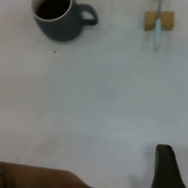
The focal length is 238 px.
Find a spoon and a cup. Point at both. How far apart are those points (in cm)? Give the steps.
Spoon: at (157, 33), depth ≈ 47.8 cm
Cup: at (61, 19), depth ≈ 44.9 cm
Gap across the image ≈ 18.6 cm
Depth gap = 47.8 − 44.9 = 2.9 cm
Distance = √(gap across the image² + depth gap²) = √(18.6² + 2.9²) = 18.8 cm
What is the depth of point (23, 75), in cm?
50.8
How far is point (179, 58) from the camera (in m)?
0.504
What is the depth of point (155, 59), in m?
0.505
